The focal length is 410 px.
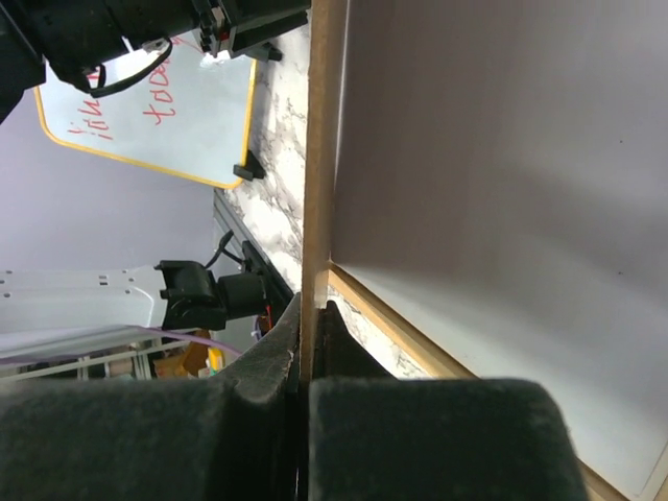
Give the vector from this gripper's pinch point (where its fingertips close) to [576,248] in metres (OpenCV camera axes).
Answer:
(0.121, -0.022, 0.047)

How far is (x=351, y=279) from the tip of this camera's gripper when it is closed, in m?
0.229

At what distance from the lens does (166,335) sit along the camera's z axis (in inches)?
19.83

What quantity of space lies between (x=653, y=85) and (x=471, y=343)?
0.165 m

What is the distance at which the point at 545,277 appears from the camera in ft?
0.695

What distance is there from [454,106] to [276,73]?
0.965ft

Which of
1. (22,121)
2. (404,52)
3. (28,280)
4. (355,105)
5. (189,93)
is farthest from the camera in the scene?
(22,121)

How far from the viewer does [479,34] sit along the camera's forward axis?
0.738ft

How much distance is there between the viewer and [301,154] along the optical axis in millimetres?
445

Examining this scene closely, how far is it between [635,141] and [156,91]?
1.646 ft

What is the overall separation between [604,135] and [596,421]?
5.33 inches

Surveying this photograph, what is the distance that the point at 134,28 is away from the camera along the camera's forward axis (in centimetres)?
30.2

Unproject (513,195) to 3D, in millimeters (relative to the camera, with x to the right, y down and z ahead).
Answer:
(96, -32, 222)

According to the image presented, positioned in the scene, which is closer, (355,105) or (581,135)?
(581,135)

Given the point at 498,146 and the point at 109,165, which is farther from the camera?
the point at 109,165

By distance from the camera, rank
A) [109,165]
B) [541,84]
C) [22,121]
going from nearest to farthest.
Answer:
[541,84] < [22,121] < [109,165]

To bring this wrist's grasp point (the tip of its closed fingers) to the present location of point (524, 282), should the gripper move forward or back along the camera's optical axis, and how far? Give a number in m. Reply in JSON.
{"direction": "forward", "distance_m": 0.074}

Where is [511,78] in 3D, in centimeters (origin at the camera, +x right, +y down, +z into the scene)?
(9.1, -9.1, 21.2)

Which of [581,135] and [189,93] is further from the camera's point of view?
[189,93]

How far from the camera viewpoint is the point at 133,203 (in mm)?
732

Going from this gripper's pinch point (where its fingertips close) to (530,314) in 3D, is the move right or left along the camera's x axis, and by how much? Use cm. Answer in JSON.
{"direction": "right", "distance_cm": 11.1}

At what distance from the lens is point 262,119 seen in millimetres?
530

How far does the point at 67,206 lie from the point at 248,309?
0.390 m

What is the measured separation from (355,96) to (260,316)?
0.368 meters

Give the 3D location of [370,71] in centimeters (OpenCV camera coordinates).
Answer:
(2.5, -14.2, 31.7)

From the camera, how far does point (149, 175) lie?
72.2 cm

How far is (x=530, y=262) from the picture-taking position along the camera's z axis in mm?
218
